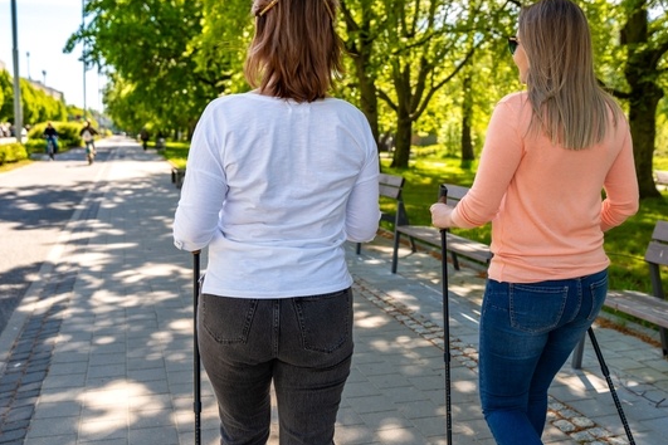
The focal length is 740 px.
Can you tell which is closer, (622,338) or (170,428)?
(170,428)

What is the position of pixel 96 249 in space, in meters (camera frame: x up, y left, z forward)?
(-0.41, 3.42, 10.89)

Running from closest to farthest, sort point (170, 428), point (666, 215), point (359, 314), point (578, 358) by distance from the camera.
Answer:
point (170, 428)
point (578, 358)
point (359, 314)
point (666, 215)

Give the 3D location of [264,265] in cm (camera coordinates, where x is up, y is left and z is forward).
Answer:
(-14, 22, 234)

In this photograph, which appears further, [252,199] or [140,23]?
[140,23]

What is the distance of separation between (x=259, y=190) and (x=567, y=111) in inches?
44.4

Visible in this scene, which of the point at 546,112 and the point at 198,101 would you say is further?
the point at 198,101

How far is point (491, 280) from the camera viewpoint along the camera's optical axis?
113 inches

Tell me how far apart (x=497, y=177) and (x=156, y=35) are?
2517cm

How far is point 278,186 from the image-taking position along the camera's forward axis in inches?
92.0

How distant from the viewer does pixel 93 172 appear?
2747 centimetres

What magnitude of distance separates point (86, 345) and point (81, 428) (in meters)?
1.85

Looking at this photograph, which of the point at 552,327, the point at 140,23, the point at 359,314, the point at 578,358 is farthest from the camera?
the point at 140,23

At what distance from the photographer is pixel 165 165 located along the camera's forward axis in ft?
106

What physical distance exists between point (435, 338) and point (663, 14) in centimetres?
1140

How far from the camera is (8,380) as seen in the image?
5.48 meters

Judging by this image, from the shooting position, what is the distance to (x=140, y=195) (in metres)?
18.6

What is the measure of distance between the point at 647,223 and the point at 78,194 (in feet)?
44.7

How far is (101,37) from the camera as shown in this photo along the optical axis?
26.2 metres

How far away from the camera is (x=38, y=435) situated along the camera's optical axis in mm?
4376

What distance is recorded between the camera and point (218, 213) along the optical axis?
2371 mm

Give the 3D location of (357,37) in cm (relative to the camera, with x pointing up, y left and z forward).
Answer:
(355, -48, 1473)

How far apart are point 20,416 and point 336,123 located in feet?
11.2
